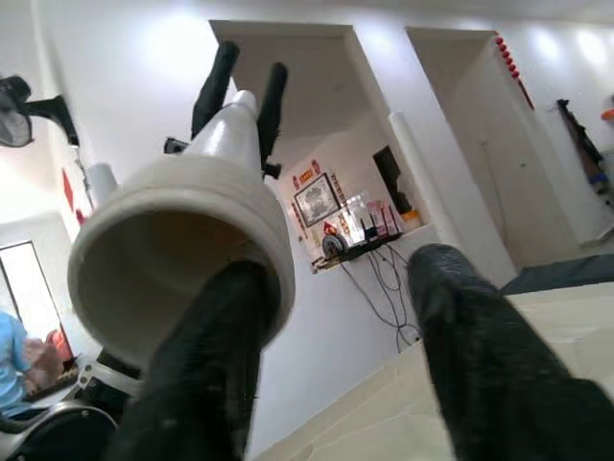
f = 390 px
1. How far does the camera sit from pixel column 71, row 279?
8.3 centimeters
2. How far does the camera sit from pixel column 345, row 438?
42.5 centimeters
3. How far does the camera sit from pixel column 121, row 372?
28.9 centimeters
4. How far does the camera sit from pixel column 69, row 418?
26.6 centimeters
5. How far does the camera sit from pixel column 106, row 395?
28.1 centimeters
